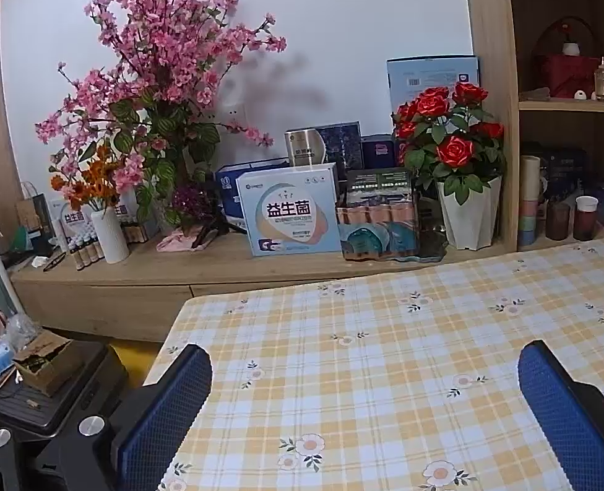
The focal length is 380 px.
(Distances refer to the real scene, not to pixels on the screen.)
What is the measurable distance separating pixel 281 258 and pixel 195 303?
0.304 metres

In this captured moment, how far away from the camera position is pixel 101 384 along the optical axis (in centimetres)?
104.0

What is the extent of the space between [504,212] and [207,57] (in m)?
0.902

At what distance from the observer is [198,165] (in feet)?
4.358

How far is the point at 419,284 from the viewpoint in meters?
0.769

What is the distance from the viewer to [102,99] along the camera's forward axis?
0.986 m

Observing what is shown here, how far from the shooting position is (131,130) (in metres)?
1.086

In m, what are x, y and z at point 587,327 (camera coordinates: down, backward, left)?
(0.150, -0.514, -0.488)

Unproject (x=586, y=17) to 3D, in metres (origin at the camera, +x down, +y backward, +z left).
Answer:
(-0.728, -0.779, -0.860)

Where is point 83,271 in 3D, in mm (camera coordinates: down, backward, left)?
(101, -1278, 839)

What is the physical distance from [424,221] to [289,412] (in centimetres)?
76.8

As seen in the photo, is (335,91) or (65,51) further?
(65,51)

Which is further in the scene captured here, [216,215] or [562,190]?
[216,215]

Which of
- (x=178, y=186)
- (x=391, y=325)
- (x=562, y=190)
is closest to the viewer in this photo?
(x=391, y=325)

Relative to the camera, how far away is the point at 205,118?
1222mm

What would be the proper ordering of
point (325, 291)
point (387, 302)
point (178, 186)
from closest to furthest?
1. point (387, 302)
2. point (325, 291)
3. point (178, 186)

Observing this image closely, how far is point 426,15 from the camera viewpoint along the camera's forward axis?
3.191 ft

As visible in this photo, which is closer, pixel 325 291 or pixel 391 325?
pixel 391 325

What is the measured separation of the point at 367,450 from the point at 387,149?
33.91 inches

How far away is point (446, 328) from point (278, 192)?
58.3 cm

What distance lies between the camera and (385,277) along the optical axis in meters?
0.824

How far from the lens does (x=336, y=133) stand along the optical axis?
103.2 centimetres

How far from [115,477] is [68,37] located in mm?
1809
